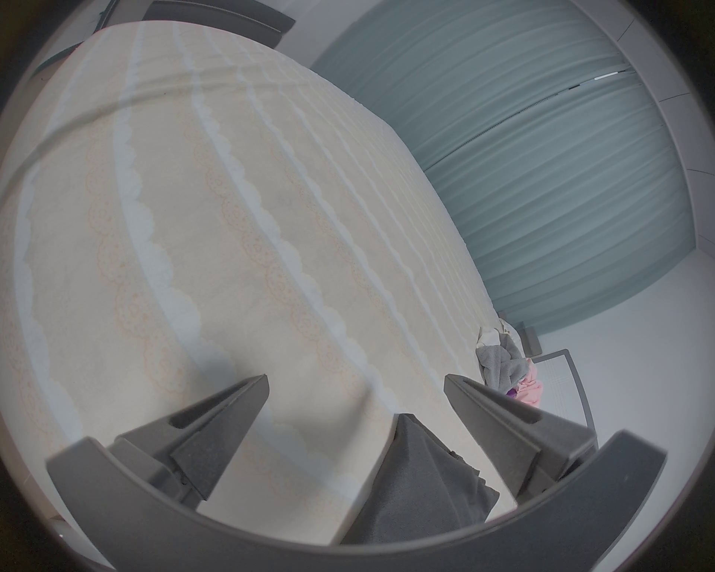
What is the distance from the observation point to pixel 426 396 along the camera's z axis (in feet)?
0.615

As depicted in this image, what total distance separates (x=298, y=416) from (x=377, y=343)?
9.0cm

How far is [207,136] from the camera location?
10.4 centimetres

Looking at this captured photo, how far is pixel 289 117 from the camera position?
19.4 cm

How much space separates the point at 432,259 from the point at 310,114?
1.124ft

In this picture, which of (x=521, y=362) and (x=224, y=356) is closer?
(x=224, y=356)

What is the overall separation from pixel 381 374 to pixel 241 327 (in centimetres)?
11.5

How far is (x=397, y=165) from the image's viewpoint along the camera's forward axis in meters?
0.527

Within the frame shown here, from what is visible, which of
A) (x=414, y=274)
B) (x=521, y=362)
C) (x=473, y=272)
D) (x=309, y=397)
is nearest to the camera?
(x=309, y=397)

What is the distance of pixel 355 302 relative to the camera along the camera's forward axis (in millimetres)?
162

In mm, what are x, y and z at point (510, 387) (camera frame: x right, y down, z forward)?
(378, 248, 363)

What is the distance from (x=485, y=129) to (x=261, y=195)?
63.16 inches

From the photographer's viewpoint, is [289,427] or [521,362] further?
[521,362]

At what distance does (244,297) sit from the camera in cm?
9.8

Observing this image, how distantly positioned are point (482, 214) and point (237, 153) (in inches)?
60.69

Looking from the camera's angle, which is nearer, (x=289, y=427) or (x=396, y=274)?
(x=289, y=427)

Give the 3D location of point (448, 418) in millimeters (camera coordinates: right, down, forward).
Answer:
(118, 172, 206)

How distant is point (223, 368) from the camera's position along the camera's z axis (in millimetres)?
77

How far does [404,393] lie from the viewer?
165 millimetres

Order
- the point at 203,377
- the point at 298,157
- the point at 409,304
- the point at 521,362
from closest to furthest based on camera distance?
the point at 203,377 < the point at 298,157 < the point at 409,304 < the point at 521,362

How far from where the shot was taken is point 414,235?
0.342 meters

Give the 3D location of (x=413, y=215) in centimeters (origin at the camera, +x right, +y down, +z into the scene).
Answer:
(12.3, -15.5, 39.7)
